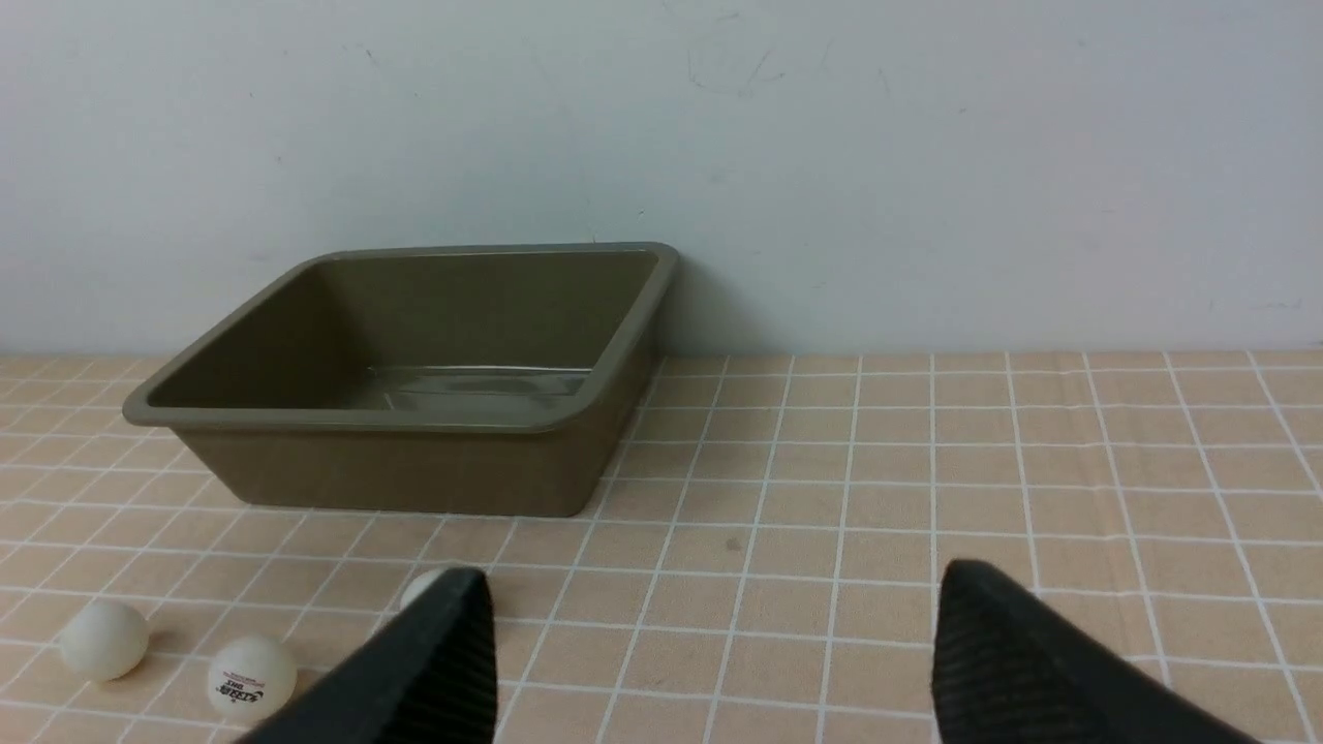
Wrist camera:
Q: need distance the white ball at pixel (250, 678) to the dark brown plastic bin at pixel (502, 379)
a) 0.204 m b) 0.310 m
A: b
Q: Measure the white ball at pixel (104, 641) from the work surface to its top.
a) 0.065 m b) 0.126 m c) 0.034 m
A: c
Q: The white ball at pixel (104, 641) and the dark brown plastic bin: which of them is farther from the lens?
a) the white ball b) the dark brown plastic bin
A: b
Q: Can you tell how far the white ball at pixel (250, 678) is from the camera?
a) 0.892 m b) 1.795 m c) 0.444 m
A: c
